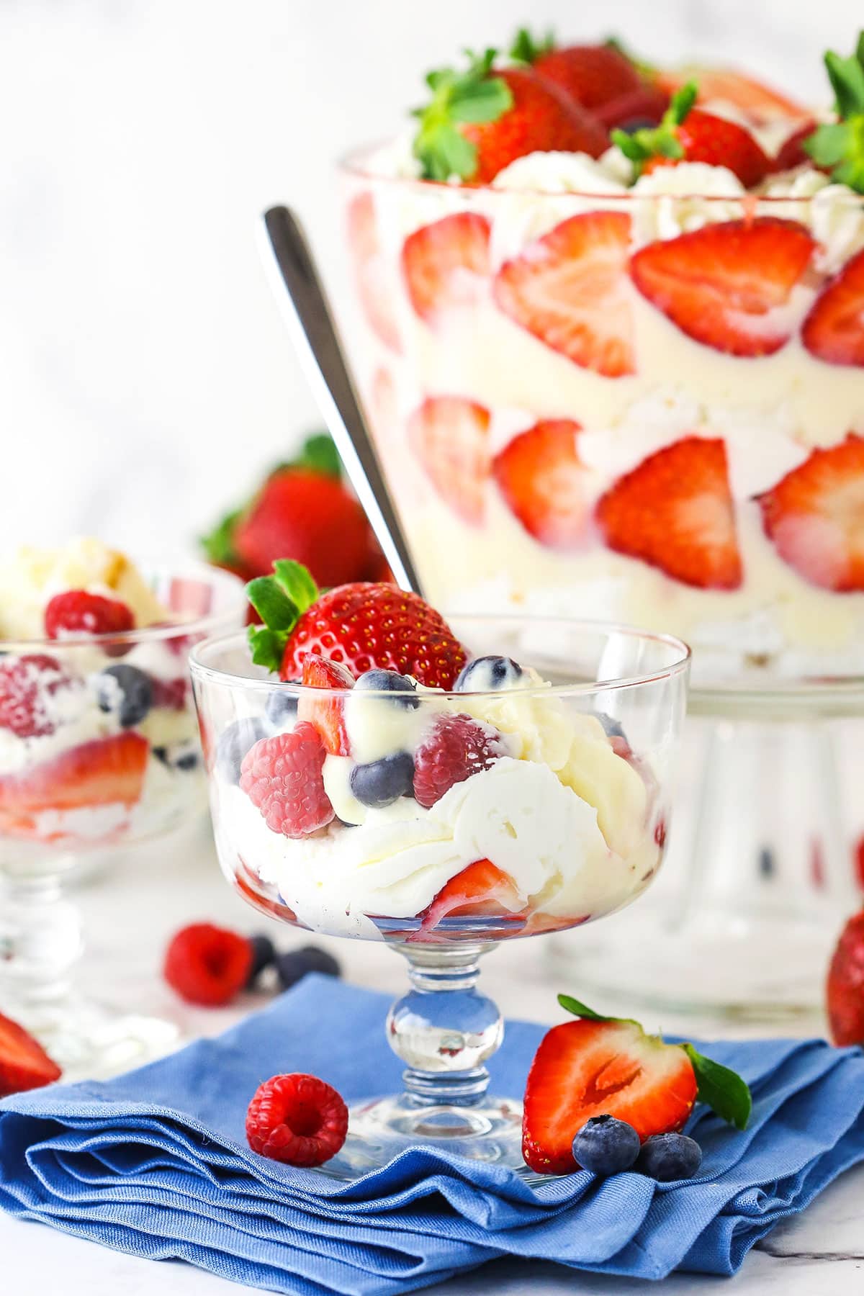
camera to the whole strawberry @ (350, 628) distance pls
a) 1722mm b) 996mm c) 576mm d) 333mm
c) 576mm
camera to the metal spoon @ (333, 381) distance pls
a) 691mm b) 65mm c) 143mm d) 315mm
a) 691mm
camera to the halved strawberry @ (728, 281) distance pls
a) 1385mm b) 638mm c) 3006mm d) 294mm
b) 638mm
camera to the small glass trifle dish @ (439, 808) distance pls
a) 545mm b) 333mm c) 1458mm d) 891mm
a) 545mm
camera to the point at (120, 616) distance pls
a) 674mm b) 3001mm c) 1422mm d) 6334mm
a) 674mm
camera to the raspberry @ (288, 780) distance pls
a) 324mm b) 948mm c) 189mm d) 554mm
d) 554mm
